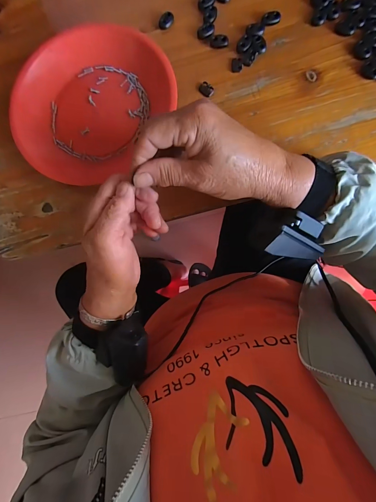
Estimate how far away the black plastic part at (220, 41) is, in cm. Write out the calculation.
Endpoints: (209, 41), (228, 41)
Real span ≈ 2.3 cm
Span in pixels = 228 - 209 = 19 px
Focal length ≈ 260 px
Depth = focal length · real span / span in pixels = 260 · 2.3 / 19 = 31.5 cm
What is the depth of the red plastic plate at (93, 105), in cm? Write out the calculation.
Endpoints: (8, 106), (176, 106)
Real span ≈ 20.2 cm
Span in pixels = 176 - 8 = 168 px
Depth = focal length · real span / span in pixels = 260 · 20.2 / 168 = 31.3 cm
